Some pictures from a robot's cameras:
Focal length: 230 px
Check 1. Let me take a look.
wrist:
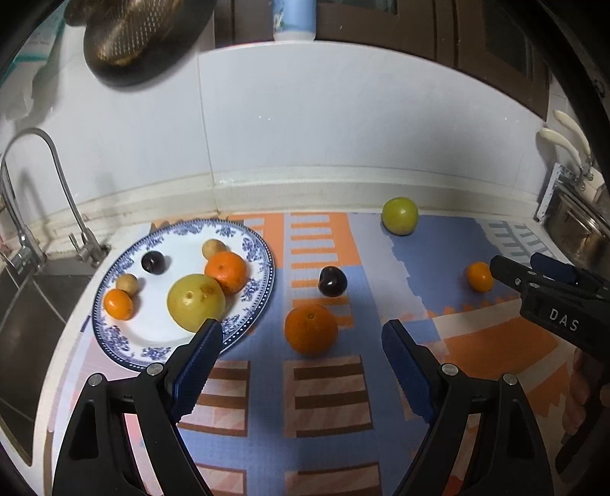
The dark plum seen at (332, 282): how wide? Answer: ~0.027 m
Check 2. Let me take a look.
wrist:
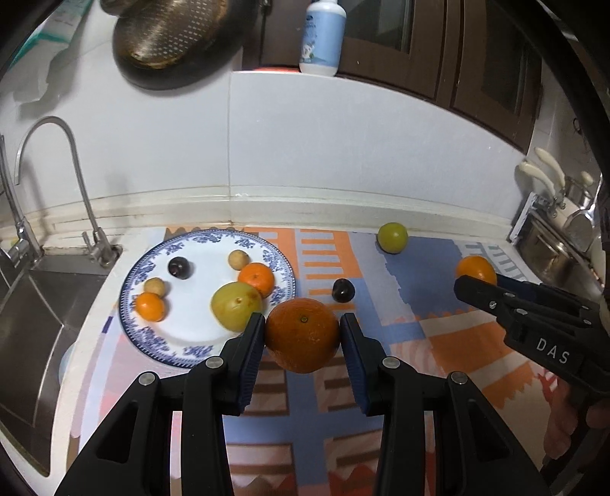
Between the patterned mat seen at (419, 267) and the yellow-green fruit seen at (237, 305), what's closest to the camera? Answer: The yellow-green fruit
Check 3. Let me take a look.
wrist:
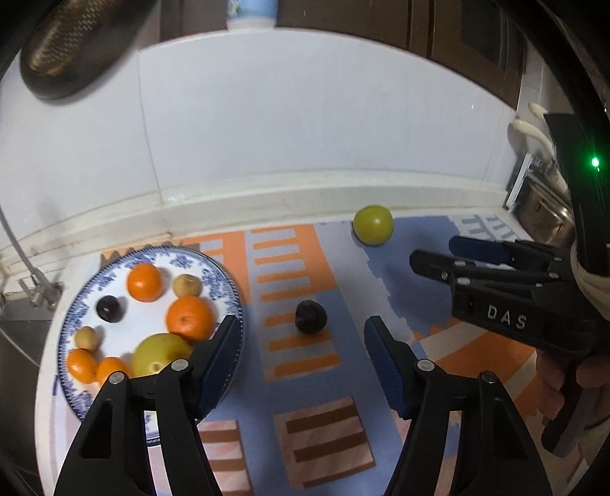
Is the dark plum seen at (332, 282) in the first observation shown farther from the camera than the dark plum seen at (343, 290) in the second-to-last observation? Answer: No
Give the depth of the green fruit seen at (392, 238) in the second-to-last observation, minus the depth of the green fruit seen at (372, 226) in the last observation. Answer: 0.080 m
